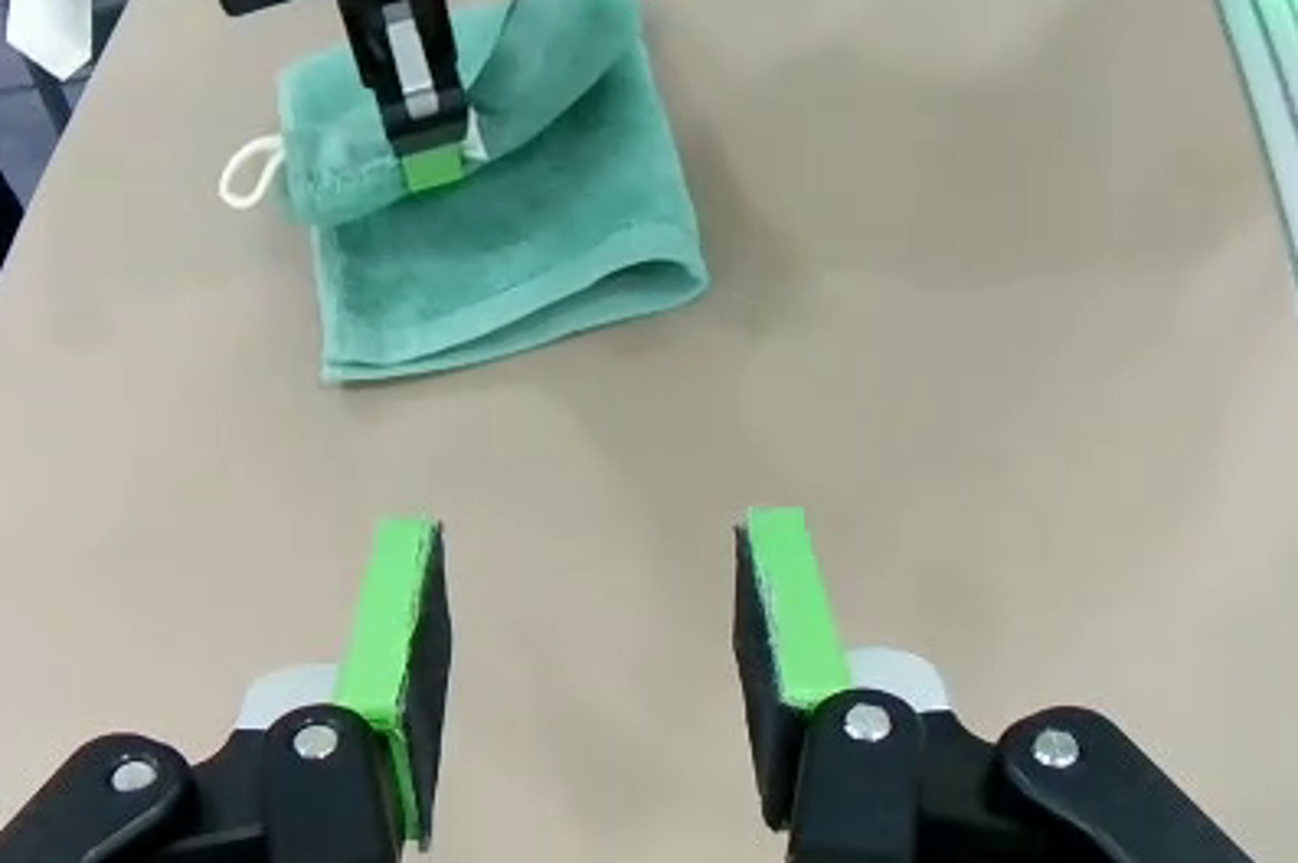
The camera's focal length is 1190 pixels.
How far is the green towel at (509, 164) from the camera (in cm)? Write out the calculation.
Physical span ≈ 16.3 cm
Edges: (303, 221), (665, 122)
Apparent span = √((665 − 303)² + (221 − 122)²) = 375 px
Distance from the camera = focal length × physical span / apparent span = 1190 × 16.3 / 375 = 51.7 cm
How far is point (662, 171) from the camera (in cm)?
49.5
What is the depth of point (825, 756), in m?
0.096
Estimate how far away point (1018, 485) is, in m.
0.413
